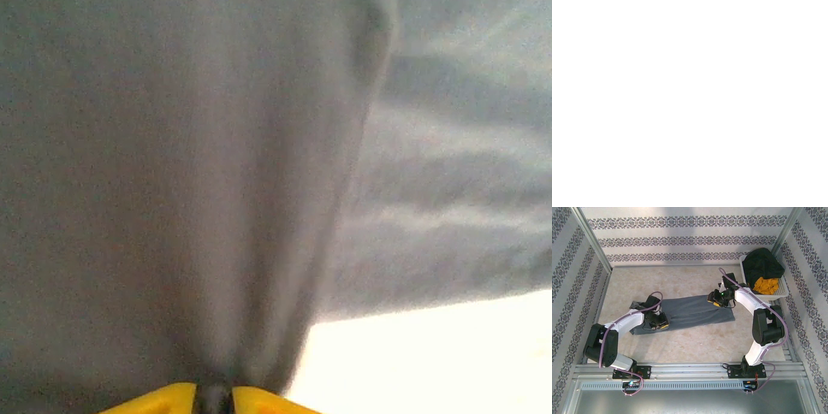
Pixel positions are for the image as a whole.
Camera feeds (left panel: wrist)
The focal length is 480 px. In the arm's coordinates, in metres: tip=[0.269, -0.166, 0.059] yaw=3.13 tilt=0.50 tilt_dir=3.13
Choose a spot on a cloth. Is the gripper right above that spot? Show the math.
Cloth: pixel (76, 160)
Going straight down, the gripper lands at: (143, 307)
Gap right in the picture ≈ -0.011 m
Gap up in the picture ≈ 0.041 m
Picture right, in the arm's axes = (cos(yaw), sin(yaw)) = (cos(3.13), sin(3.13)) = (-1.000, 0.012)
Picture up, in the arm's axes = (-sin(yaw), cos(yaw)) = (-0.012, -1.000)
Move = gap right × picture right + gap up × picture up = -0.011 × (-1.000, 0.012) + 0.041 × (-0.012, -1.000) = (0.011, -0.041) m
Goal = tip + move = (0.269, -0.166) + (0.011, -0.041) = (0.280, -0.207) m
Length of the move = √(0.011² + (-0.041)²) = 0.042 m
Lined up (within 0.02 m)? 0.042 ≥ 0.02, so no
